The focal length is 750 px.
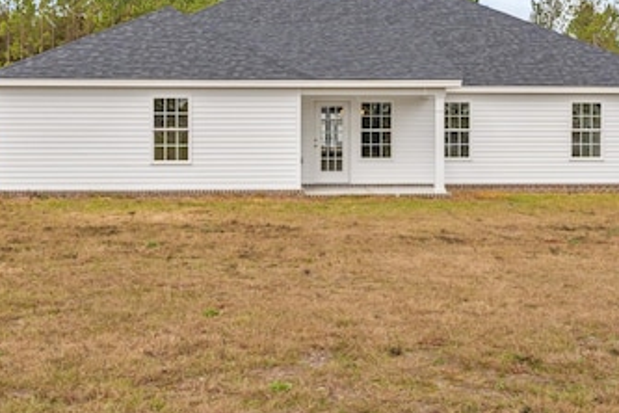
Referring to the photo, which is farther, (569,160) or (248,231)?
(569,160)

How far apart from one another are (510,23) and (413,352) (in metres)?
18.5

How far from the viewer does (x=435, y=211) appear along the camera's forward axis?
1550cm

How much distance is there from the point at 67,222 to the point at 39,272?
4.88 metres

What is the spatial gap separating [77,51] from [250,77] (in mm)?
4556

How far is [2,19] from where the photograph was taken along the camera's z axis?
67958 millimetres

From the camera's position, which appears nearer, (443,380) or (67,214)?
(443,380)

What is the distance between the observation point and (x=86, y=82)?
1768cm

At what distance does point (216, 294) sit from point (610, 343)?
389 centimetres

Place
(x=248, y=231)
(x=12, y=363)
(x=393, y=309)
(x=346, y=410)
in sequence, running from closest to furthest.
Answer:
(x=346, y=410) → (x=12, y=363) → (x=393, y=309) → (x=248, y=231)

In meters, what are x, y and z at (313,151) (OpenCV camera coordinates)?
(0.11, -1.46, 19.58)

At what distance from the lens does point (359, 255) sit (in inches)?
408

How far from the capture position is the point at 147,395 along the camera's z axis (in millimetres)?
5088

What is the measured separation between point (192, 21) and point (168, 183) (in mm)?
5376

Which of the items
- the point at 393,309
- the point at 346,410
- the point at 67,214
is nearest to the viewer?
the point at 346,410

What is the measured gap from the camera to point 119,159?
18211 millimetres

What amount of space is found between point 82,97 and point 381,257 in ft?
34.7

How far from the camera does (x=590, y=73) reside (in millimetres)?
19568

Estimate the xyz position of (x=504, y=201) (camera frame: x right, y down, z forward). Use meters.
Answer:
(4.58, -0.12, 17.43)

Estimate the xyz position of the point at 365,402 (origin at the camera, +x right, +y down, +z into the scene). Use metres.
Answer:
(0.36, 1.25, 4.93)

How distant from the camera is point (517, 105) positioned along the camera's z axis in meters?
19.4

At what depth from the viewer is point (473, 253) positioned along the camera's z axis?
10.5 meters

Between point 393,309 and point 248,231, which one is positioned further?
point 248,231
